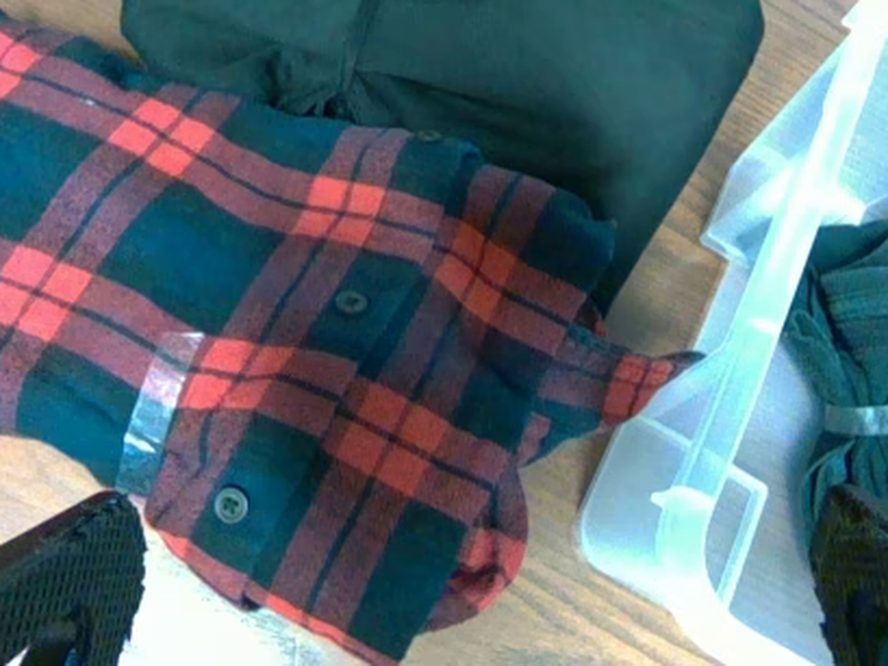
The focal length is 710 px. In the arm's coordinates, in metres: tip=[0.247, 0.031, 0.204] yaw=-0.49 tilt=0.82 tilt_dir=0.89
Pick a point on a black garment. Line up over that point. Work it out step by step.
Black garment: at (509, 16)
Where the gripper would land: (367, 527)
Error right in the image ≈ 0.054 m
Error up in the image ≈ 0.222 m
Image right, in the arm's axes = (cos(yaw), sin(yaw)) = (cos(-0.49), sin(-0.49)) = (0.882, -0.471)
Image up, in the arm's axes = (-sin(yaw), cos(yaw)) = (0.471, 0.882)
Move = error right × image right + error up × image up = 0.054 × (0.882, -0.471) + 0.222 × (0.471, 0.882) = (0.152, 0.170) m
Target = tip + move = (0.247, 0.031) + (0.152, 0.170) = (0.399, 0.201) m
Distance to move = √(0.152² + 0.170²) = 0.228 m
Lined up before moving (within 0.02 m)? 0.228 ≥ 0.02, so no
